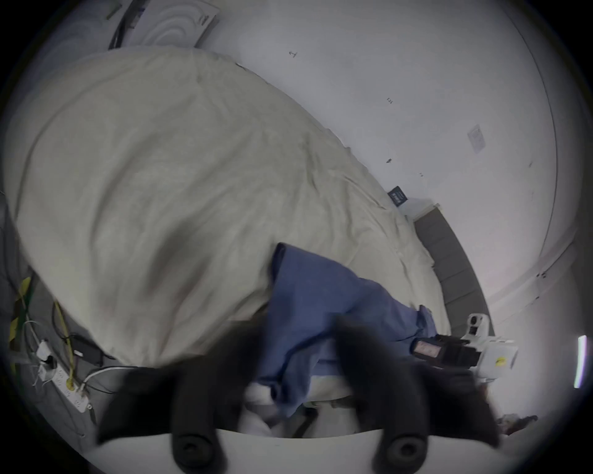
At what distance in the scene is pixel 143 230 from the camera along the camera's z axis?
0.11 m

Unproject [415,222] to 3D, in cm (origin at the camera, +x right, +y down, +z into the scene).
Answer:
(101.1, -12.7, 128.6)

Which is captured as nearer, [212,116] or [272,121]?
[212,116]

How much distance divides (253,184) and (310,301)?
0.16 metres

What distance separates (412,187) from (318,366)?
1497 millimetres

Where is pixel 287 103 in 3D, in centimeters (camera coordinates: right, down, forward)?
(-4.2, -59.4, 63.3)

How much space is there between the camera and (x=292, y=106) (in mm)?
641

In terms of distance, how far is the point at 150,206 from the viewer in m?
0.12

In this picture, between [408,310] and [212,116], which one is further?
[408,310]

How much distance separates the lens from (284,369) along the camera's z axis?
117mm

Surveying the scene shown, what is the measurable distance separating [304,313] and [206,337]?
3.45 inches

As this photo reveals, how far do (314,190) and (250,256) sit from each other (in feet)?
0.68

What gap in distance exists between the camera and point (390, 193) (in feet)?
4.17

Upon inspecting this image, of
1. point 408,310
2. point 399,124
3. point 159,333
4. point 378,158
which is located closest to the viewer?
point 159,333

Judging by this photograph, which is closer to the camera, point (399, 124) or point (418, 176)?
point (399, 124)

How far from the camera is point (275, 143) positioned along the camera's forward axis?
1.044ft

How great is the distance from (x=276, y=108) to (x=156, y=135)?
1.475 feet

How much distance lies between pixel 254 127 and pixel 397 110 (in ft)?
3.59

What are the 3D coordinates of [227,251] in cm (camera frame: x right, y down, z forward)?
(-6.5, 1.4, 15.6)

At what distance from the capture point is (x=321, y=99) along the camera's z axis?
0.87 m

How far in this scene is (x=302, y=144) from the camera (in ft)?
1.37

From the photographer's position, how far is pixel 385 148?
3.383 ft

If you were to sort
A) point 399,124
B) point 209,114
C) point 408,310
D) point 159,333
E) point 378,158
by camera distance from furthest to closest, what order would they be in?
point 378,158 → point 399,124 → point 408,310 → point 209,114 → point 159,333
